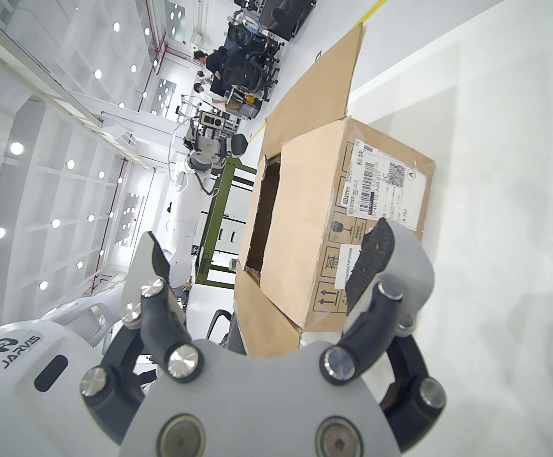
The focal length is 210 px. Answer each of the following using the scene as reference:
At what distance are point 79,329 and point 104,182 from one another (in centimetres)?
749.3

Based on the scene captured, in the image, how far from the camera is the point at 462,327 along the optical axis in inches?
8.03

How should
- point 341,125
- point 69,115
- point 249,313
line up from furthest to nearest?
point 69,115 > point 249,313 > point 341,125

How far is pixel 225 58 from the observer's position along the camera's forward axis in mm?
3359

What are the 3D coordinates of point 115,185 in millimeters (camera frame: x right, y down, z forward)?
(-4943, -1101, 6478)

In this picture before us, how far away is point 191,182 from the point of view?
559 mm

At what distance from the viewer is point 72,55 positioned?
3781 mm

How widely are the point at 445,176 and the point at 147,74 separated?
27.944 ft

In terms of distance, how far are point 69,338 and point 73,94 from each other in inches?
237.43

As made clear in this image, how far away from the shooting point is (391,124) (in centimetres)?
35.2

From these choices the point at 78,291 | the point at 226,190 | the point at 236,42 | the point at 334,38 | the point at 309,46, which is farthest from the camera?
the point at 78,291

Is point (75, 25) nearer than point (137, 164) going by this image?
Yes

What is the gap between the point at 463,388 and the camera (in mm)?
187

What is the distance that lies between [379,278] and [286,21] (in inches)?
175.80

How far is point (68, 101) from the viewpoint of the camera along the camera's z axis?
3.822m

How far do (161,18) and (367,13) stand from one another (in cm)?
718.1

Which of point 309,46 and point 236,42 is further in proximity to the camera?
point 236,42

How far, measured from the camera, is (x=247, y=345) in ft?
1.122

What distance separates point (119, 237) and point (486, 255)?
8058mm

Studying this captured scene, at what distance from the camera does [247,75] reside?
3.533 meters

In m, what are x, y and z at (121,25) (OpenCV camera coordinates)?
(-3.665, -4.879, 4.657)

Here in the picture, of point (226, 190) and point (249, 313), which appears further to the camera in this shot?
point (226, 190)

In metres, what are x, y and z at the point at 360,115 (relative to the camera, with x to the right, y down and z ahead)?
(0.206, -0.231, 0.440)
